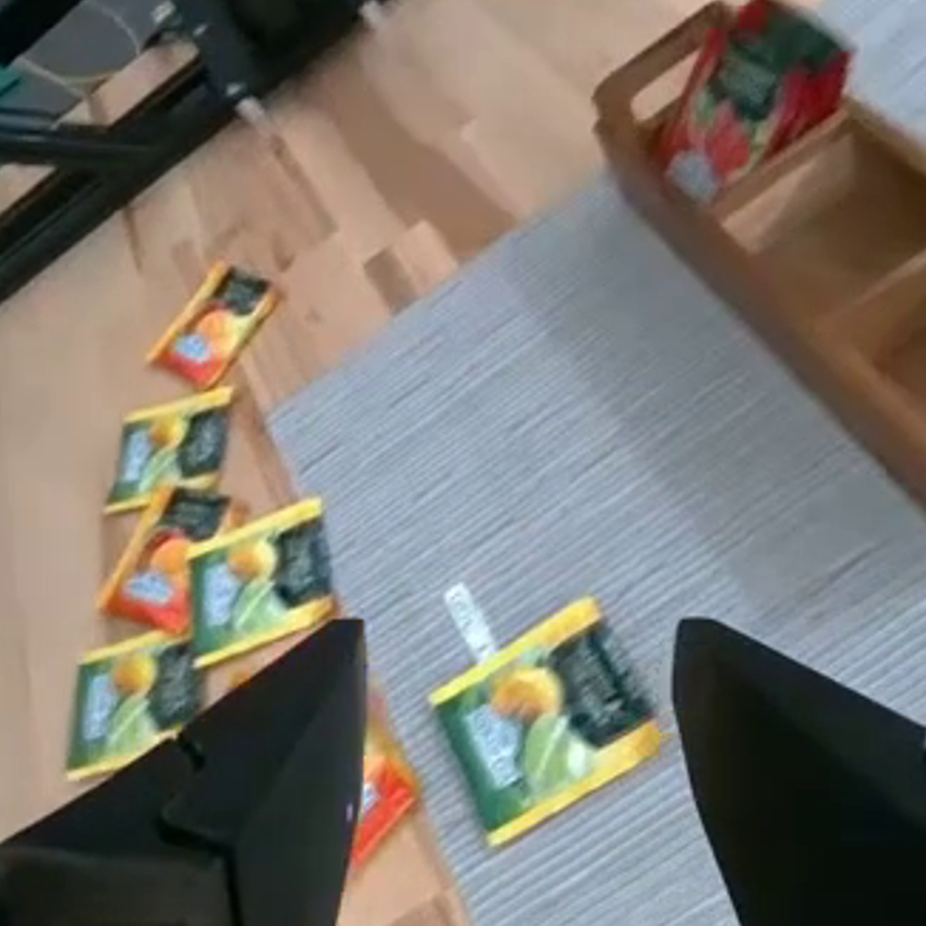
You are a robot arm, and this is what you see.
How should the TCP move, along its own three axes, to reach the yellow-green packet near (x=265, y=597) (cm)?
left by 9.7, then down by 14.3, then forward by 29.6
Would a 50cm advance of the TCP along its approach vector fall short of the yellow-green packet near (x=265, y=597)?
no
